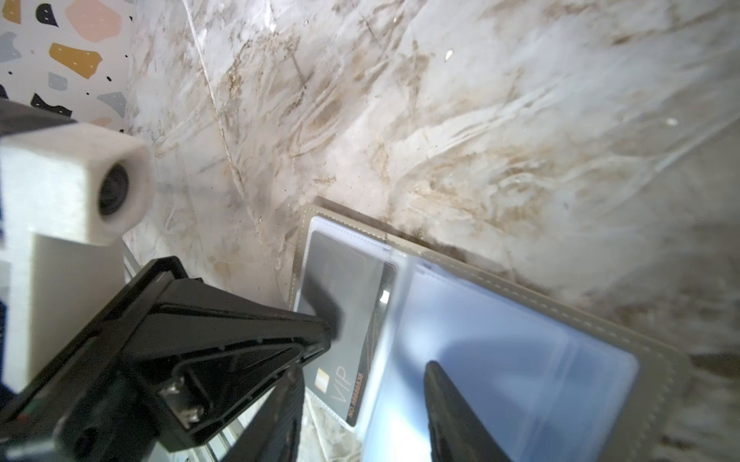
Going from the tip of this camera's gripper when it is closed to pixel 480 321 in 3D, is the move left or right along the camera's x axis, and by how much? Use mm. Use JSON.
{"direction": "right", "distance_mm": 46}

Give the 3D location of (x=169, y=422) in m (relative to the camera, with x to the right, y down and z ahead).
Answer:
(-0.086, 0.080, 0.115)

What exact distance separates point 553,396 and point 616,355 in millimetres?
23

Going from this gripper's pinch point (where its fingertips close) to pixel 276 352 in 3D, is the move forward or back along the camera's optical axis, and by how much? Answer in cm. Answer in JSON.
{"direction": "forward", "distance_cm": 4.0}

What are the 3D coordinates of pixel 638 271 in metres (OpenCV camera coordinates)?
(0.083, 0.012, 0.078)

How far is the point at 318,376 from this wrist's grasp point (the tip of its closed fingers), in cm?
6.4

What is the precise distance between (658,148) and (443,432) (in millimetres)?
100

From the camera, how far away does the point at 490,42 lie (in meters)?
0.102

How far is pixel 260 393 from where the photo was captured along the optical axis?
0.427ft

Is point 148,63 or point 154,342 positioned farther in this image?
point 148,63

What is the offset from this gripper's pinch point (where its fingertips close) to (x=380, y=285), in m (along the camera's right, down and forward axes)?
(0.008, -0.025, 0.030)

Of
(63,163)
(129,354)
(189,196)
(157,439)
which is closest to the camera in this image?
(63,163)

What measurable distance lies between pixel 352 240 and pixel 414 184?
0.040m

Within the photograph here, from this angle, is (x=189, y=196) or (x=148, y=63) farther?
(x=148, y=63)

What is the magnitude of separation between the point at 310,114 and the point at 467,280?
0.127m

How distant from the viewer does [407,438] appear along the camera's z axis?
0.117 meters

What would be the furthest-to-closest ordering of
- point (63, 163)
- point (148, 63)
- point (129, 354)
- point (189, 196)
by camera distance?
point (148, 63)
point (189, 196)
point (129, 354)
point (63, 163)

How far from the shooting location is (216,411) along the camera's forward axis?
4.89 inches

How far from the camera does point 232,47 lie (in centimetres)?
21.5

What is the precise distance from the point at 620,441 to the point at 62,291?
19.1cm

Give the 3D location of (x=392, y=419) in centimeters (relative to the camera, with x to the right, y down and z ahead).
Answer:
(1.3, 8.4, 12.2)

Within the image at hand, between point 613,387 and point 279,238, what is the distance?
6.80 inches

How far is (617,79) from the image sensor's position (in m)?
0.081

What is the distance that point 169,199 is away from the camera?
29.9cm

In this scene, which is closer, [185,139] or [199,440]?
[199,440]

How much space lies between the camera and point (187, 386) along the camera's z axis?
0.389ft

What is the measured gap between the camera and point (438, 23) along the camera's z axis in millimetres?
114
